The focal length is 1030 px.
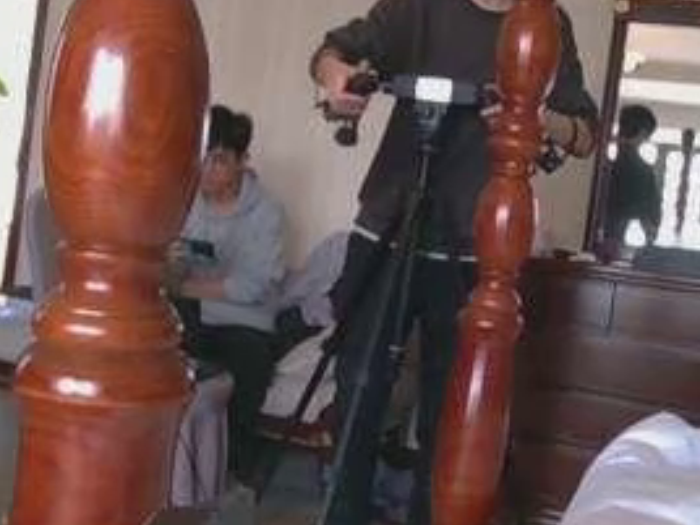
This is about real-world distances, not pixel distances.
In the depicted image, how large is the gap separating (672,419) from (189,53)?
135.4cm

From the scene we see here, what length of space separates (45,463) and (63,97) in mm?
176

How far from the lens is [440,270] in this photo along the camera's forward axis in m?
2.31

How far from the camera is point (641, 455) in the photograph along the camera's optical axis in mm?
1534

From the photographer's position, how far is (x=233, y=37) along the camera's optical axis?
418.2 centimetres

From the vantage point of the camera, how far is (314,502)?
10.756 ft

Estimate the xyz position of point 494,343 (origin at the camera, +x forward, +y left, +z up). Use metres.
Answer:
(1.355, -0.194, -0.108)

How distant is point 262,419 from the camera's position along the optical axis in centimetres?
326.0

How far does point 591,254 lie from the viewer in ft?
11.79

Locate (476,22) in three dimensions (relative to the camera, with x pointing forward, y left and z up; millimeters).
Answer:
(2231, -279, 522)

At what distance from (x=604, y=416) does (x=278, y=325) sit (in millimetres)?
1110

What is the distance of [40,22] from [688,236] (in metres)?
2.85

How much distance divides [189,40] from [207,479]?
239.6 cm

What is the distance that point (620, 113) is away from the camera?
358.0 cm

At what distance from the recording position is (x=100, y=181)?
1.660 feet

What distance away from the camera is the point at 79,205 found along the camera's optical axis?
1.674 ft

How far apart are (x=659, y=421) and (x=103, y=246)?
1335 millimetres

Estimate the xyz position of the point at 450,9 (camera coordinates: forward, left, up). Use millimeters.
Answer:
(2249, -223, 554)
